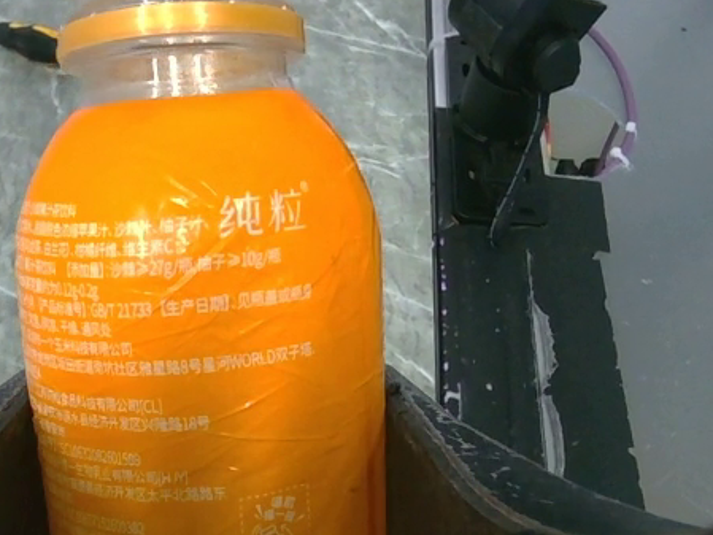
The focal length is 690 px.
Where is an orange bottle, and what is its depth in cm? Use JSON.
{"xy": [200, 238], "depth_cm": 9.3}
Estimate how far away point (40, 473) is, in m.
0.116
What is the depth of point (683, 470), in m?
0.416
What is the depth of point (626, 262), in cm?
49.1
